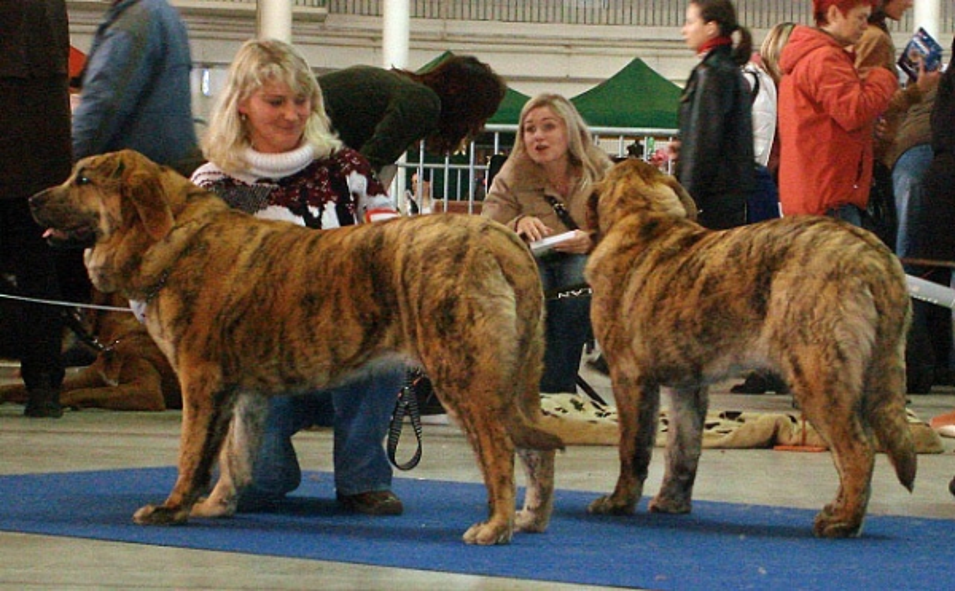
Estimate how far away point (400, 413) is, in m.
5.289
